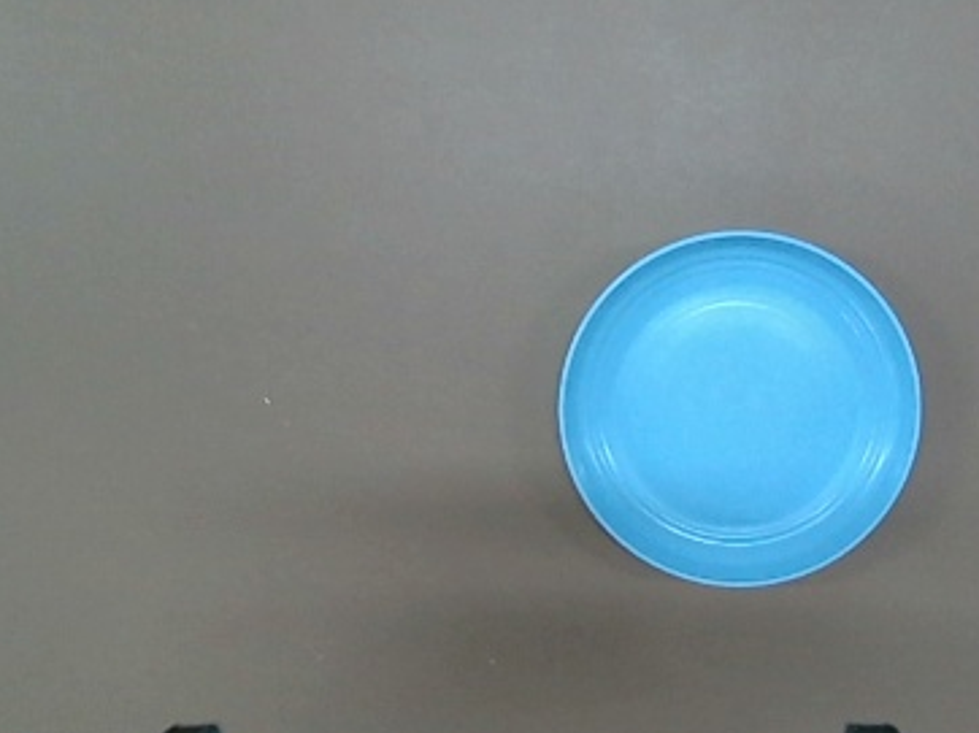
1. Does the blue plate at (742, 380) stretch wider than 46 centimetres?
no
